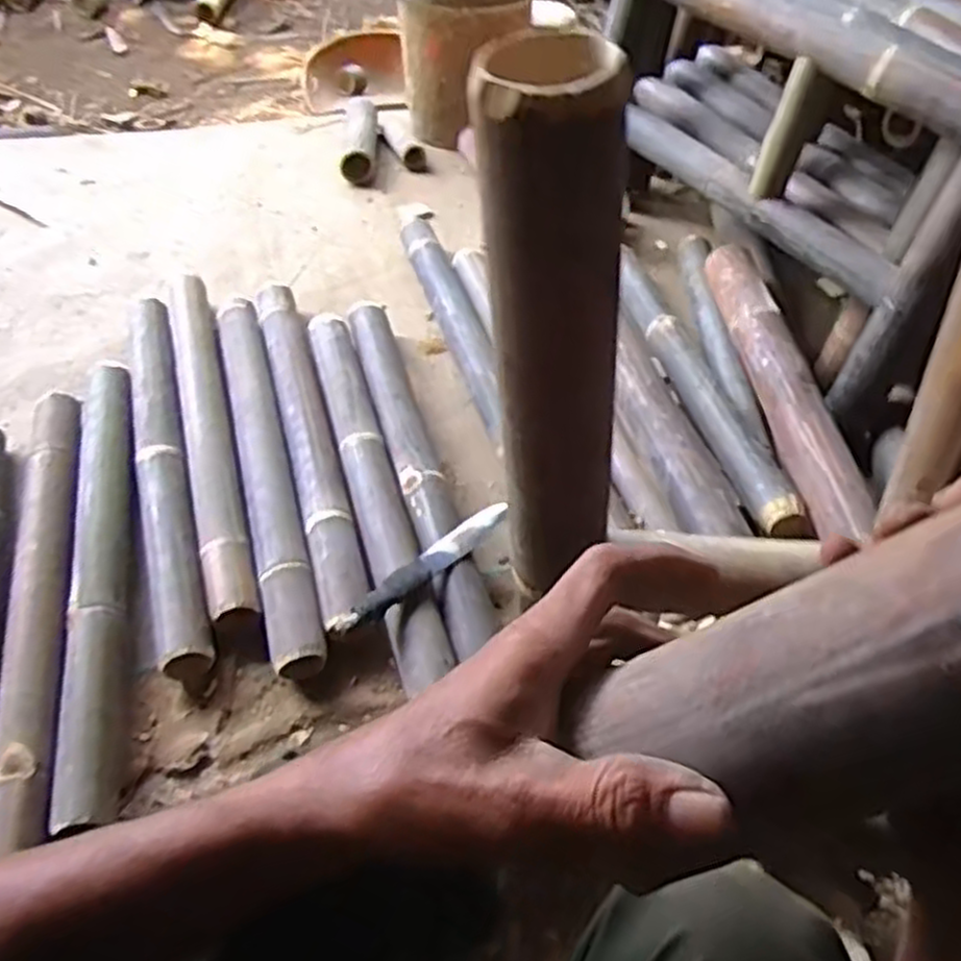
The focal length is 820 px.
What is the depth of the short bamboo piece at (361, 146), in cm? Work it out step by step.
Edge pixels: (365, 96), (355, 186)
Physical span ≈ 18.8 cm
Span in the image = √((365 − 355)² + (186 − 96)²) = 91 px
Distance from the camera = focal length × physical span / span in the image = 820 × 18.8 / 91 = 169.4 cm
